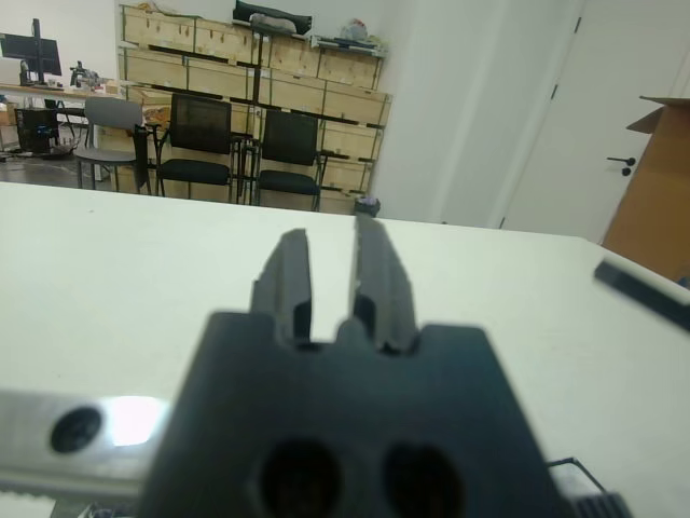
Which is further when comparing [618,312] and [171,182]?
[171,182]

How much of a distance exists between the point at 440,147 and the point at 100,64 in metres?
2.837

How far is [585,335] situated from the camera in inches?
14.98

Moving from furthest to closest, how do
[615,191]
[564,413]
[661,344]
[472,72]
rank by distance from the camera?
[472,72], [615,191], [661,344], [564,413]

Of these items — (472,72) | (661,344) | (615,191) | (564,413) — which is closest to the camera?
(564,413)

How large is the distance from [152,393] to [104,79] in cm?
330.1

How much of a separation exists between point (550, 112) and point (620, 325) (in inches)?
99.44

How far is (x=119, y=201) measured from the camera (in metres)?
0.541

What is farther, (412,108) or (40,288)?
(412,108)

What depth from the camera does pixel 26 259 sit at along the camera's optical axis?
33.6 cm

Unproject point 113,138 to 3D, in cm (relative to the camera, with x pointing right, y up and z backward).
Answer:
(-137.2, 78.9, -204.9)

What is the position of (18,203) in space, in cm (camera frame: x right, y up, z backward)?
(-46.0, 8.6, -46.7)

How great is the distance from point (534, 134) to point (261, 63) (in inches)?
83.75

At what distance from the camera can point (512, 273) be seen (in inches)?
20.62

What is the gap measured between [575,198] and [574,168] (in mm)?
202

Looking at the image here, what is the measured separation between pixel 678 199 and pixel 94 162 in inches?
109.76

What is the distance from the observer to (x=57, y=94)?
2094 mm

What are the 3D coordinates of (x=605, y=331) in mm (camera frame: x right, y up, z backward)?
(352, -90, -395)

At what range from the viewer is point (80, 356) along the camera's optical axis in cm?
23.3

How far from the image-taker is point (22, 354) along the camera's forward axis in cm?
22.6

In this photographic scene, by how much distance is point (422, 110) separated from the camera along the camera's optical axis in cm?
238.7

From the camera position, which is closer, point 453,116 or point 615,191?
point 615,191

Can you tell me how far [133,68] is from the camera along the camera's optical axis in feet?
7.543
